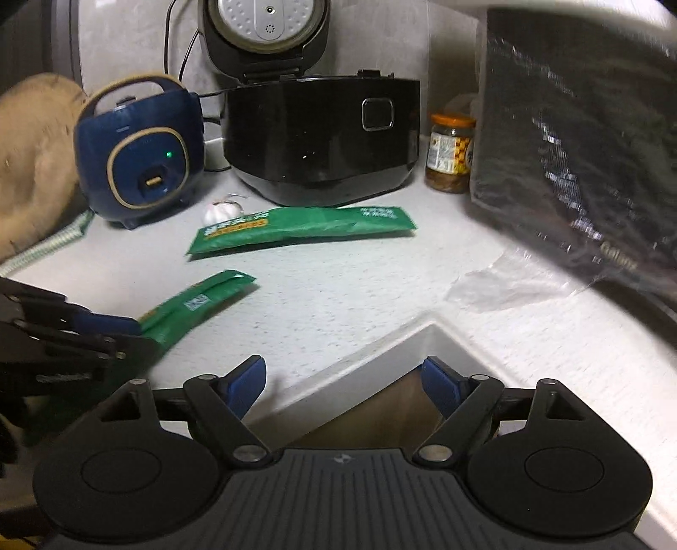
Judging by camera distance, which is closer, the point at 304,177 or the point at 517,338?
the point at 517,338

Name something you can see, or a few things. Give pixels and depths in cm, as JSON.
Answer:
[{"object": "jar", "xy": [450, 154], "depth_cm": 40.1}, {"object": "blue cooker", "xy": [139, 156], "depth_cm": 31.8}, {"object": "black rice cooker", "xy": [325, 140], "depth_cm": 33.4}, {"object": "wrapper", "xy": [198, 302], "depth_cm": 24.0}]

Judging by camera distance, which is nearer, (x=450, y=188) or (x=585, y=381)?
(x=585, y=381)

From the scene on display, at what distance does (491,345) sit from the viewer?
0.709ft

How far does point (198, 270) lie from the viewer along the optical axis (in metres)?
0.304

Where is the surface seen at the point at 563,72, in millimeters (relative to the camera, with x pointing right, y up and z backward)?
(195, 189, -179)

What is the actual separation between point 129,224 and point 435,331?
43.1 cm

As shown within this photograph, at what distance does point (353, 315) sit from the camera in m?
0.248

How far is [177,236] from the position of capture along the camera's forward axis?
36.7 centimetres

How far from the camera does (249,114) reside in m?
0.365

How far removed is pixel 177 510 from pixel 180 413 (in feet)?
0.145

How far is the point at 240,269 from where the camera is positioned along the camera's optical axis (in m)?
0.302

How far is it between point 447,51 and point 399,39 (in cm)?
10.5

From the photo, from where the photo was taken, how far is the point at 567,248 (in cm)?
26.0

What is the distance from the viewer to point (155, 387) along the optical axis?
0.627 feet

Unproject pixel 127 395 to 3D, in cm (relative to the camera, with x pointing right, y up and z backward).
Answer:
(-6.2, -3.1, -7.1)

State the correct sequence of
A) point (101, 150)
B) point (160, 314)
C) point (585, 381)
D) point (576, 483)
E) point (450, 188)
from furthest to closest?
point (450, 188) → point (101, 150) → point (160, 314) → point (585, 381) → point (576, 483)

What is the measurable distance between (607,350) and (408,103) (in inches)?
14.23
